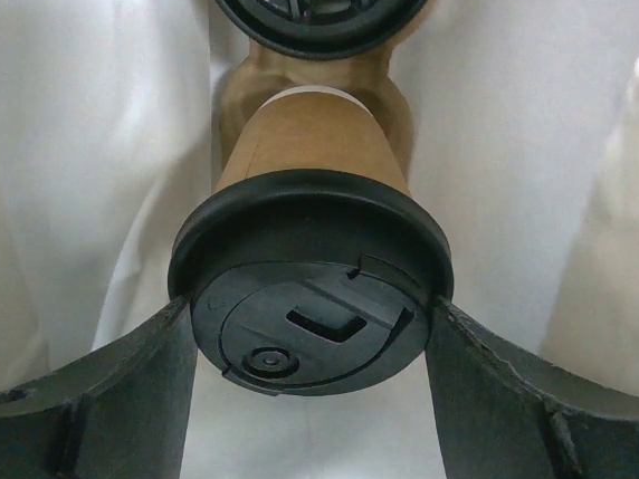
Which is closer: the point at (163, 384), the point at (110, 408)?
point at (110, 408)

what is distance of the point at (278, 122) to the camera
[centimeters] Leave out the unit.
17.1

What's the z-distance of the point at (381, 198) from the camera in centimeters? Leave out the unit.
13.2

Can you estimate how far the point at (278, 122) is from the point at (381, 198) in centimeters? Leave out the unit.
5.8

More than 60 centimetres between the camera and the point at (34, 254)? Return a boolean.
false

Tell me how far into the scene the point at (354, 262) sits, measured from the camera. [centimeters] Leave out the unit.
12.2

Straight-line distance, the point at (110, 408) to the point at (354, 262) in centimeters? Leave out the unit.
6.5

